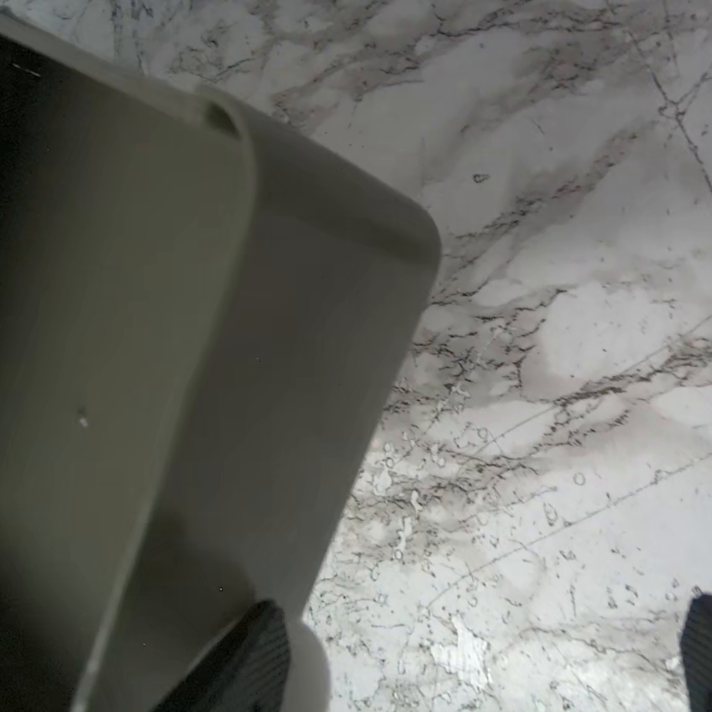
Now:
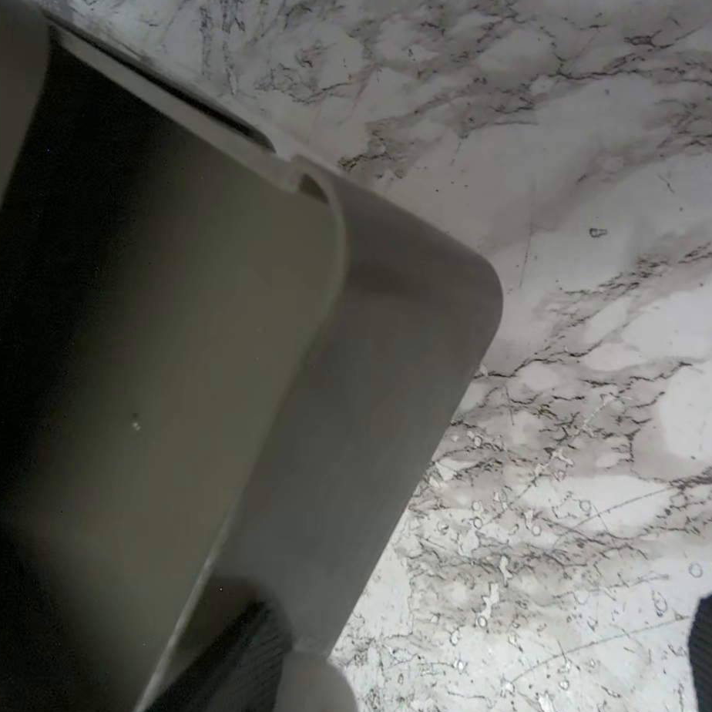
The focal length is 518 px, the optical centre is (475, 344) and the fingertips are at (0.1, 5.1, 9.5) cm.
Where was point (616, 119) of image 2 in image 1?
[490, 70]
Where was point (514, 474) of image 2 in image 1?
[419, 412]
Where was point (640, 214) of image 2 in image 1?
[516, 157]
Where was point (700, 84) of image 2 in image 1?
[561, 31]
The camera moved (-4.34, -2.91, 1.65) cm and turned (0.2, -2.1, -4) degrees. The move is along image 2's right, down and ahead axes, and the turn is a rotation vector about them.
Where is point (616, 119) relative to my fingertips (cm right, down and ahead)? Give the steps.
In image 1: (490, 70)
Lens distortion: small
Without the rotation = (490, 70) rotated by (-0.2, 2.1, 4) degrees = (528, 74)
Parallax in x = 528 - 616 = -88 px
Pixels from centre = 528 - 475 = 53 px
Depth = (focal length * move right - pixels from centre * move ahead) / parallax = (518 * (-4.34) - 53 * 1.65) / (-88) = (-2248.12 - 87.45) / (-88) = -2335.57 / (-88) = 26.5 cm
Right of the camera: about 7.2 cm
Down from the camera: about -10.8 cm
Offset = (right, down, depth) - fingertips = (7.2, -10.8, 26.5) - (0.1, 5.1, 9.5) = (7.1, -15.9, 17.0) cm
Between the fingers? no
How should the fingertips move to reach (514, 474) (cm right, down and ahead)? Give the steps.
In image 1: (419, 412)
Lens distortion: small
Without the rotation = (419, 412) rotated by (-0.2, 2.1, 4) degrees = (433, 410)
Parallax in x = 433 - 514 = -81 px
Pixels from centre = 433 - 475 = -42 px
Depth = (focal length * move right - pixels from centre * move ahead) / parallax = (518 * (-4.34) - (-42) * 1.65) / (-81) = (-2248.12 - (-69.3)) / (-81) = -2178.82 / (-81) = 26.9 cm
Right of the camera: about 2.0 cm
Down from the camera: about 6.3 cm
Offset = (right, down, depth) - fingertips = (2.0, 6.3, 26.9) - (0.1, 5.1, 9.5) = (1.9, 1.2, 17.4) cm
Between the fingers? no
